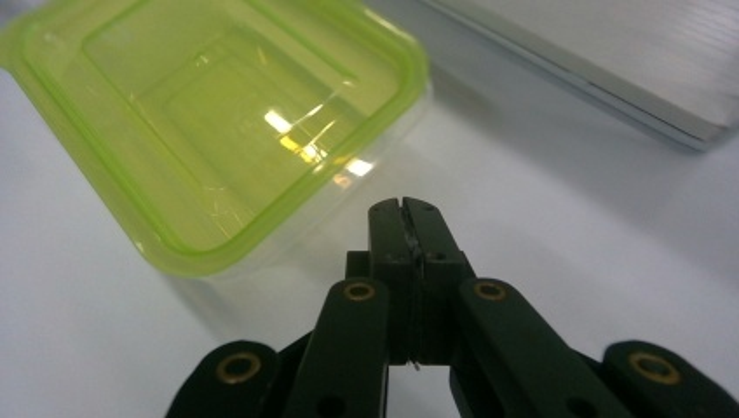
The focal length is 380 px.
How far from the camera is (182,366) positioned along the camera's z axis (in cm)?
14.6

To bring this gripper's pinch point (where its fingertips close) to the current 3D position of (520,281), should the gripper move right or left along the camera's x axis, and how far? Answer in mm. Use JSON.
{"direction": "right", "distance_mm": 51}

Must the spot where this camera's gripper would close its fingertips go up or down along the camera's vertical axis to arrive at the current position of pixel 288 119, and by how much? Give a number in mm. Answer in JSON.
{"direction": "up", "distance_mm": 50}

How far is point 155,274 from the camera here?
0.16 m

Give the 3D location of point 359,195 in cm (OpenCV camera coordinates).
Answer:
(-0.4, -0.6, 16.8)

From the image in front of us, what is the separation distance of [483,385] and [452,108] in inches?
5.65

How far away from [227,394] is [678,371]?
6.4cm

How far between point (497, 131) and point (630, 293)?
3.35 inches

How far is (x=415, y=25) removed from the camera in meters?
0.20

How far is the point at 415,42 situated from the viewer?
0.20 meters

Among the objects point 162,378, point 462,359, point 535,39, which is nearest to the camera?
point 462,359

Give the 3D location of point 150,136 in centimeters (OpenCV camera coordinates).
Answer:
(-10.9, -3.6, 18.8)

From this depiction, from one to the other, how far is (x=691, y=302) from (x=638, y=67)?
99 millimetres

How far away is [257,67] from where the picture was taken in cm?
20.0

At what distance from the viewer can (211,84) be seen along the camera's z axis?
198 millimetres

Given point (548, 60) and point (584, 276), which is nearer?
point (584, 276)

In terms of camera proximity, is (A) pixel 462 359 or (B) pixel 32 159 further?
(B) pixel 32 159

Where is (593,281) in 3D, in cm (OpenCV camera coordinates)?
(8.7, 2.8, 14.6)

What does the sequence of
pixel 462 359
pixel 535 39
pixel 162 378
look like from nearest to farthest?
pixel 462 359, pixel 162 378, pixel 535 39

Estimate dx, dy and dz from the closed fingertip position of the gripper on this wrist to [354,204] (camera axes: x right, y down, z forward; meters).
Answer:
(-0.015, -0.008, 0.054)

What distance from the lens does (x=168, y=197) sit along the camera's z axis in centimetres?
17.5

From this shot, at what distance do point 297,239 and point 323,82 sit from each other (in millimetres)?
84

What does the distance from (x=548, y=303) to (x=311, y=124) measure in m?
0.13

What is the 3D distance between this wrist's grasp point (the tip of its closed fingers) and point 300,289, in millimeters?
62

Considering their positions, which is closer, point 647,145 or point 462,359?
point 462,359

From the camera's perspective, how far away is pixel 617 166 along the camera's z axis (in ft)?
0.54

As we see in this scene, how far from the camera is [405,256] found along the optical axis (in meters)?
0.08
